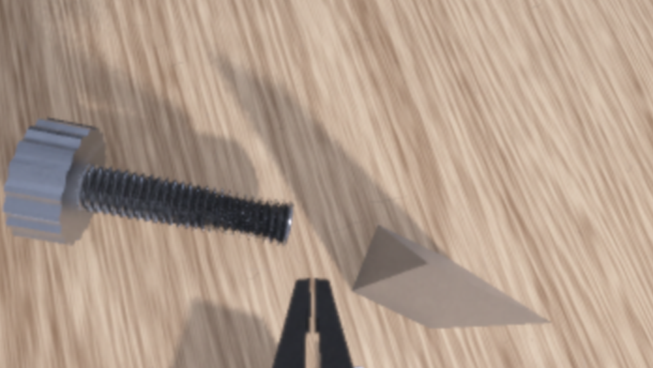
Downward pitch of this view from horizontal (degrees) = 69
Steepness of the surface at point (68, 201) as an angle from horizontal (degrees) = 87
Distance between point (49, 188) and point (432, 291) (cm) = 13.9
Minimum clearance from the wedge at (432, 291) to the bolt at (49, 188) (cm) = 3.7
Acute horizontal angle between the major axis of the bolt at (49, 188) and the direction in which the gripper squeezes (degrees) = 9
